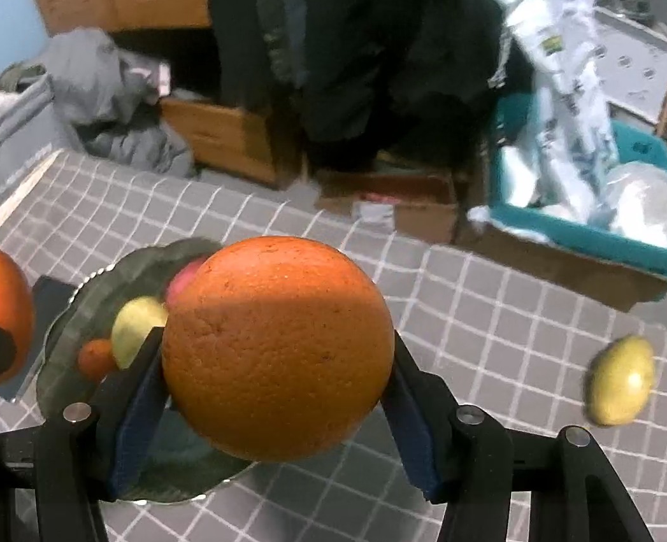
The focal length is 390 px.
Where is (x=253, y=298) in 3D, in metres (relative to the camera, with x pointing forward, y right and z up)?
(0.084, -0.017, -0.006)

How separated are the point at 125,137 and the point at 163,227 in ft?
1.75

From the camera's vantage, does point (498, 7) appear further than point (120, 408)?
Yes

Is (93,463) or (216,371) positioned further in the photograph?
(216,371)

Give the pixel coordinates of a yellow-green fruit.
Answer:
(139, 330)

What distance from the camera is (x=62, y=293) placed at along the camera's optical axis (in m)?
0.37

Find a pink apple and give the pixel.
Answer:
(188, 279)

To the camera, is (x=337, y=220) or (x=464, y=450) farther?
(x=337, y=220)

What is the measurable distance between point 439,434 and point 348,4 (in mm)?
477

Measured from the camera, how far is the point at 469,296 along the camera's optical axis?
341mm

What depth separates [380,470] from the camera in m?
0.26

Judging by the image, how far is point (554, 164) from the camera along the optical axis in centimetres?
46.2

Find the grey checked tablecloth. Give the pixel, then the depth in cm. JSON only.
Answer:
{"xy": [481, 323], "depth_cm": 33.1}

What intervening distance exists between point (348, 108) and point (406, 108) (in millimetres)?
128

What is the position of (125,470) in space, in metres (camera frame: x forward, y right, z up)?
(0.065, -0.040, -0.042)

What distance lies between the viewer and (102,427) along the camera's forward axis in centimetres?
6.7

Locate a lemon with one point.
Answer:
(618, 381)

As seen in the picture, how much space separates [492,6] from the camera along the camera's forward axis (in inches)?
15.77

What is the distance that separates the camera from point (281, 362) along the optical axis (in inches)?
3.14

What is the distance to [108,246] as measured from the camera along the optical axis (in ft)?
1.34

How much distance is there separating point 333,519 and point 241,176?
876mm
